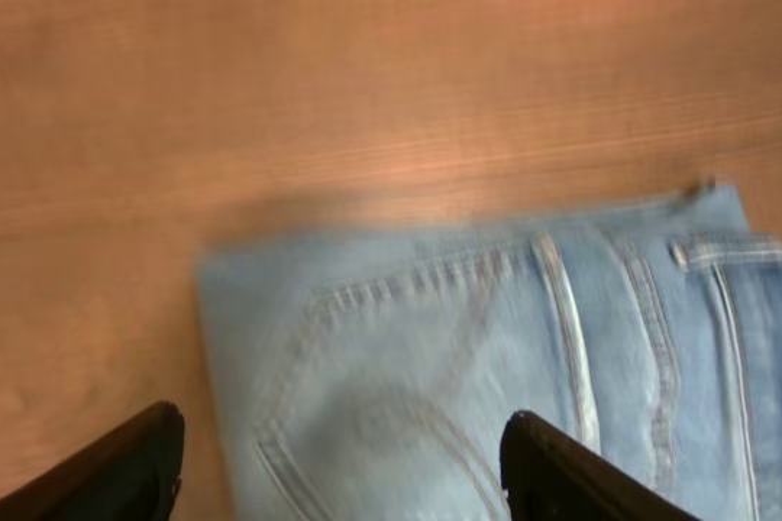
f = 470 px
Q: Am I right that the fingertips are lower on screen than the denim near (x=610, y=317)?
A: yes
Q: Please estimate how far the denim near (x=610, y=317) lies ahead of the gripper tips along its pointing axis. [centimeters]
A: ~15.3 cm
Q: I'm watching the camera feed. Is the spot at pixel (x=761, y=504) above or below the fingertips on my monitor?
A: below
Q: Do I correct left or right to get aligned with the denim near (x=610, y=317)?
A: right
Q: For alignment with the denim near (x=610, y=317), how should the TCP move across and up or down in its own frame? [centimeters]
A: 15.0 cm right / 7.2 cm down
